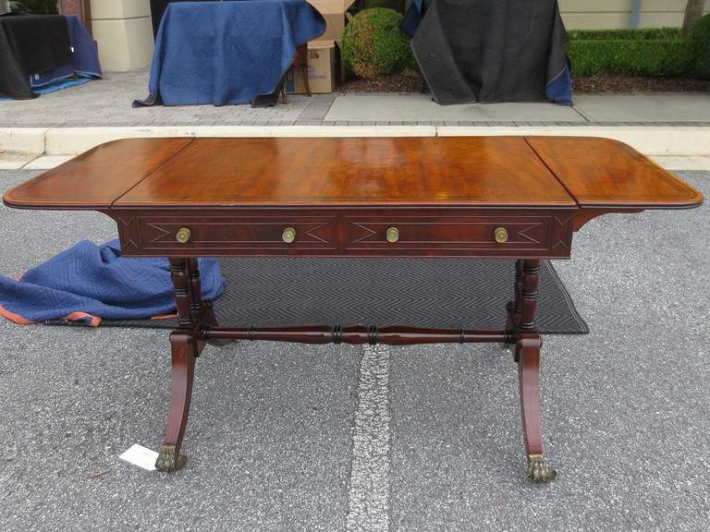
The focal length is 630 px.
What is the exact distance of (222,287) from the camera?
10.6 ft

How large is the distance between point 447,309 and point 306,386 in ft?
2.89

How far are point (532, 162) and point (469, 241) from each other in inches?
20.8

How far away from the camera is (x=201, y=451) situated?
2.13 meters

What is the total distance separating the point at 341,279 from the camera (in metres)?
3.38

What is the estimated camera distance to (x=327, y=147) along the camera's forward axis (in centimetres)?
232

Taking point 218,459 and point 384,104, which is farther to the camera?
point 384,104

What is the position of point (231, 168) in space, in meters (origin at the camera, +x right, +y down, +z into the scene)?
(-0.40, -0.32, 2.07)

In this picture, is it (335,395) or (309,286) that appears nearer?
(335,395)

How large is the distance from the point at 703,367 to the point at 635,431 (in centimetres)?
60

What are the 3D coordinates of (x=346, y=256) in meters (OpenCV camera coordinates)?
(-0.02, -0.03, 1.79)

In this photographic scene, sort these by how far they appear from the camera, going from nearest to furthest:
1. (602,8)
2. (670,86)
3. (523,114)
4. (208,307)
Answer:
(208,307)
(523,114)
(670,86)
(602,8)

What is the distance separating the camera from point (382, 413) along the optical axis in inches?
91.1

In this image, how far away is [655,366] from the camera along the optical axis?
8.43 feet

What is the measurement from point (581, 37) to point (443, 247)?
7.56 m

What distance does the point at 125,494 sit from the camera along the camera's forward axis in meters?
1.94

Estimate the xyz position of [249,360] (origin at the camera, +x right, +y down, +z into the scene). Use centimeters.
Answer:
(-44, 40, 266)

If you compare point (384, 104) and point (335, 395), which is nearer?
point (335, 395)

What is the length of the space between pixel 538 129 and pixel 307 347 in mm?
3558

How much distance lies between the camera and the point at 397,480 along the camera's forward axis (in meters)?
1.98

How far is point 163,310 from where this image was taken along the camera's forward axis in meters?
3.01

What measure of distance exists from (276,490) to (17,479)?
832 millimetres

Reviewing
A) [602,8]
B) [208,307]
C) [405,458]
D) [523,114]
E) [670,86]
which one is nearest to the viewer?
[405,458]
